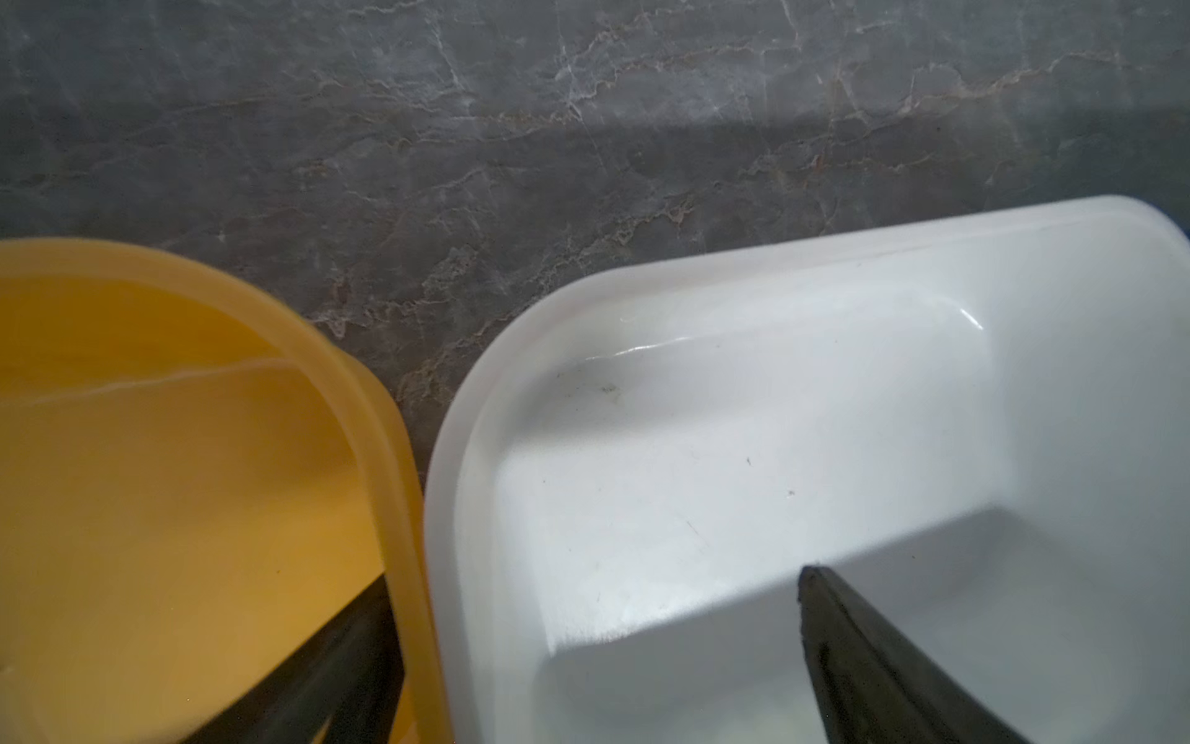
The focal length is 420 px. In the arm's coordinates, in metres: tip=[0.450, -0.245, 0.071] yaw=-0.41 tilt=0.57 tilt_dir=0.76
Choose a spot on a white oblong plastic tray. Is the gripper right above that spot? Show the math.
White oblong plastic tray: at (902, 404)
Where the gripper would land: (563, 521)
Gap right in the picture ~ 0.147 m
Gap up in the picture ~ 0.036 m
Picture right, in the arm's axes = (cos(yaw), sin(yaw)) = (cos(-0.41), sin(-0.41)) = (0.917, -0.399)
Picture up, in the arm's axes = (-sin(yaw), cos(yaw)) = (0.399, 0.917)
Move = gap right * picture right + gap up * picture up = 0.147 * (0.917, -0.399) + 0.036 * (0.399, 0.917) = (0.149, -0.026) m
Goal = tip + move = (0.450, -0.245) + (0.149, -0.026) = (0.599, -0.271) m
Distance to move = sqrt(0.149**2 + (-0.026)**2) = 0.151 m
Lined up (within 0.02 m)? 0.151 >= 0.02, so no
